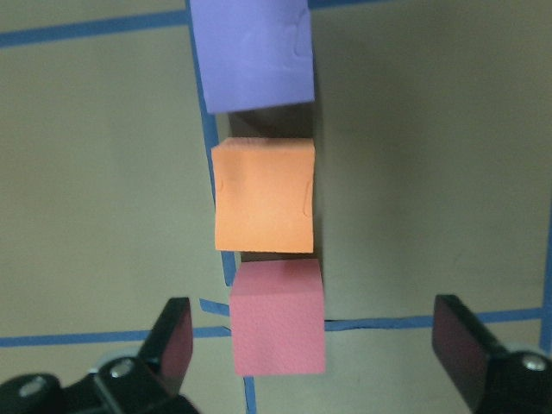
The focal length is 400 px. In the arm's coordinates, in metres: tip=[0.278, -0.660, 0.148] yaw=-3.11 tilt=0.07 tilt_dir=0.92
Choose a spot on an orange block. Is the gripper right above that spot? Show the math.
Orange block: at (263, 174)
Going straight down, the gripper lands at: (311, 235)
Offset right in the image ≈ -0.027 m
Offset up in the image ≈ 0.037 m
Image right, in the arm's axes = (cos(yaw), sin(yaw)) = (cos(-3.11), sin(-3.11)) = (-1.000, -0.032)
Image up, in the arm's axes = (-sin(yaw), cos(yaw)) = (0.032, -1.000)
Move = offset right × image right + offset up × image up = -0.027 × (-1.000, -0.032) + 0.037 × (0.032, -1.000) = (0.028, -0.036) m
Target = tip + move = (0.278, -0.660) + (0.028, -0.036) = (0.306, -0.696) m
Length of the move = √(0.028² + (-0.036)²) = 0.046 m
Lined up (within 0.02 m)? 0.046 ≥ 0.02, so no
